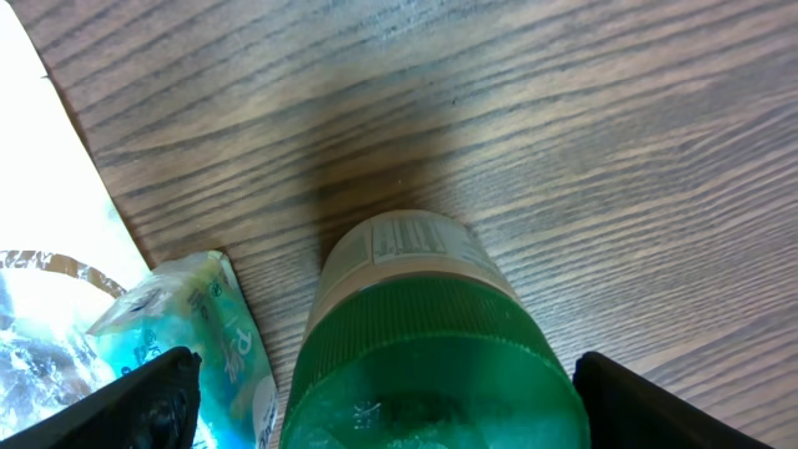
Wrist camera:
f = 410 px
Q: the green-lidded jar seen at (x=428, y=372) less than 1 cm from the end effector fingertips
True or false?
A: false
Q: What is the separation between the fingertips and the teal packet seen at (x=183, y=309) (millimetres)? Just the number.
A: 66
